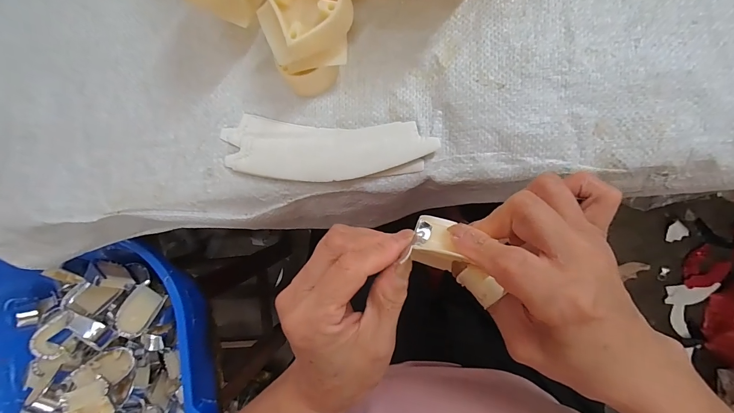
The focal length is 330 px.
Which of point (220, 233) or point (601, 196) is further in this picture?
point (220, 233)

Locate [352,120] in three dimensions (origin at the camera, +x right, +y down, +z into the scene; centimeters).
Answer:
(-1.1, -6.9, 26.3)

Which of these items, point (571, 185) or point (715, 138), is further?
point (715, 138)

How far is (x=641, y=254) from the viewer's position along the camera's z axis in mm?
857

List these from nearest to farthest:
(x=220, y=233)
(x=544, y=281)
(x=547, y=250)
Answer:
(x=544, y=281)
(x=547, y=250)
(x=220, y=233)

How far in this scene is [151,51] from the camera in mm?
289

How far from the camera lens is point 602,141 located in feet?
0.77

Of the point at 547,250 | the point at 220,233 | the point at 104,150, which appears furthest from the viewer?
the point at 220,233

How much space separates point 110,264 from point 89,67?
26.6cm

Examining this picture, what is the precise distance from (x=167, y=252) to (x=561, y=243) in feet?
3.79

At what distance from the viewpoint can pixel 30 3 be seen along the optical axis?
314 millimetres

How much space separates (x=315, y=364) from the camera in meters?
0.17

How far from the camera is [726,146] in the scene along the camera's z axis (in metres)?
0.22

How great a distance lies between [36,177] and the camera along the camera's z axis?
296 mm

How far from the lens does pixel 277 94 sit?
0.27 m

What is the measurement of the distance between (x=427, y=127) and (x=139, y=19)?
0.27 m

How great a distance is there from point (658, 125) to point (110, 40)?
45.3 centimetres

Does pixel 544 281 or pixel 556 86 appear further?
pixel 556 86

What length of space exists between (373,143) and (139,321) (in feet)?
1.42

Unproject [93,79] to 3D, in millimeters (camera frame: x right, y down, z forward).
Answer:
(-251, -117, 303)

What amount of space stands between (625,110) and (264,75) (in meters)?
0.27

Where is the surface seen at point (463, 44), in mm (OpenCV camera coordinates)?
(72, -120, 245)

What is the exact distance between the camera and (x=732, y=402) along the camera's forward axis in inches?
28.51
